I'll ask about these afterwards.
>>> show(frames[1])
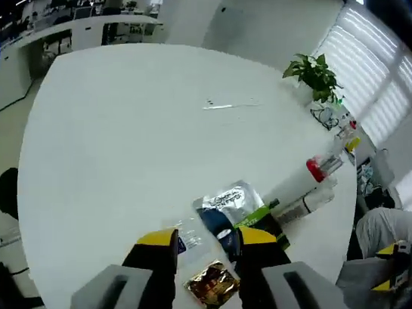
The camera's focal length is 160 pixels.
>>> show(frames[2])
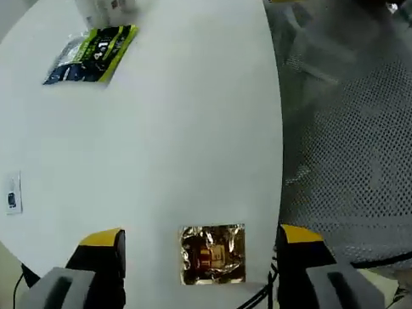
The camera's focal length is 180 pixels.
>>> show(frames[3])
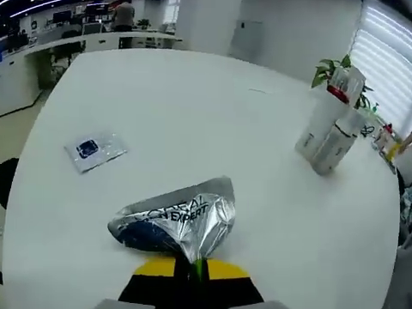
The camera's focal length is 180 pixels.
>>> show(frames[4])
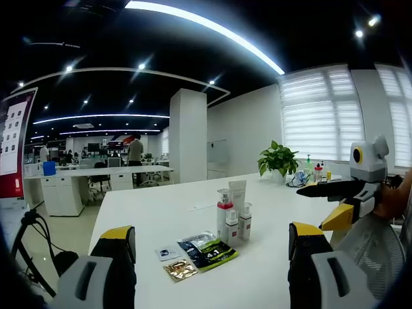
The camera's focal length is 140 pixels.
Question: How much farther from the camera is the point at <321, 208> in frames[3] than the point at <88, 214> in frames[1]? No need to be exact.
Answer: 3 centimeters.

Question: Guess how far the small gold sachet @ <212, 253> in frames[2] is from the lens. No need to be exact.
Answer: About 15 centimeters.

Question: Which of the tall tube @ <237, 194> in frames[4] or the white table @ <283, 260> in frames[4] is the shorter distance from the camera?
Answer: The white table.

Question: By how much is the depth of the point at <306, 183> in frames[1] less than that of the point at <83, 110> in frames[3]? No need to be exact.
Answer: 4 centimeters.

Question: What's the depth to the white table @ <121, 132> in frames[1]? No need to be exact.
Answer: About 27 centimeters.

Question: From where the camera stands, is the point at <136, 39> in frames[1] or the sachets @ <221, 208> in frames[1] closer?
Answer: The sachets @ <221, 208> in frames[1].

